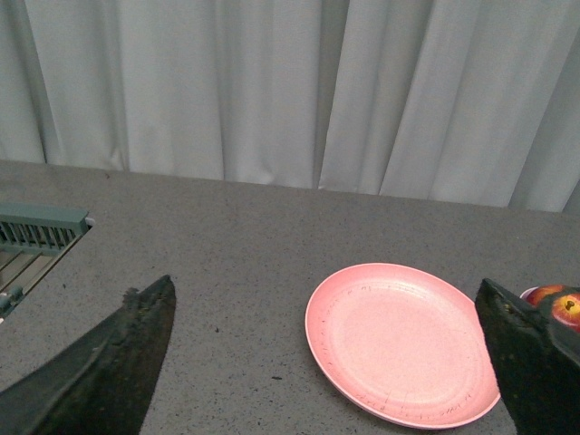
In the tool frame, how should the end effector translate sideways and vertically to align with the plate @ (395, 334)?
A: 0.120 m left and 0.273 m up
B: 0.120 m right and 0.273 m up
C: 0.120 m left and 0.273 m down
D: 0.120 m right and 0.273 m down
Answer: D
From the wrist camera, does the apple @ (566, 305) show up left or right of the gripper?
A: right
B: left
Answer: A
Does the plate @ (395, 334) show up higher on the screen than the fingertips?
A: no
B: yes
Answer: A
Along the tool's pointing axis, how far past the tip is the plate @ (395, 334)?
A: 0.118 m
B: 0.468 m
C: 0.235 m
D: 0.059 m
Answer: C
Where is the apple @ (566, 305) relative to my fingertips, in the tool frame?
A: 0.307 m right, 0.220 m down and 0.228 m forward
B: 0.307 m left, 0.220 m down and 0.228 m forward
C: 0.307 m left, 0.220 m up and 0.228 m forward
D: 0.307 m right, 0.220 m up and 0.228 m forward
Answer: A
